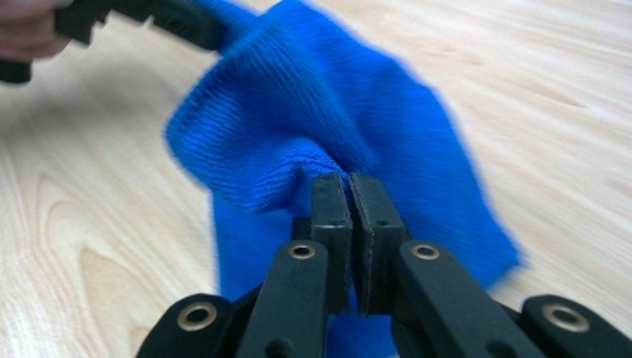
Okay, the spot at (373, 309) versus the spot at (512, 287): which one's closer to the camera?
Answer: the spot at (373, 309)
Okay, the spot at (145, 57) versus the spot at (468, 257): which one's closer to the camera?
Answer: the spot at (468, 257)
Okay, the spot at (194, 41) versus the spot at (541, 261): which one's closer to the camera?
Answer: the spot at (541, 261)
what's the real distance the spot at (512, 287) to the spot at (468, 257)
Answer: 31 millimetres
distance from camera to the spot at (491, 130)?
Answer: 205 millimetres
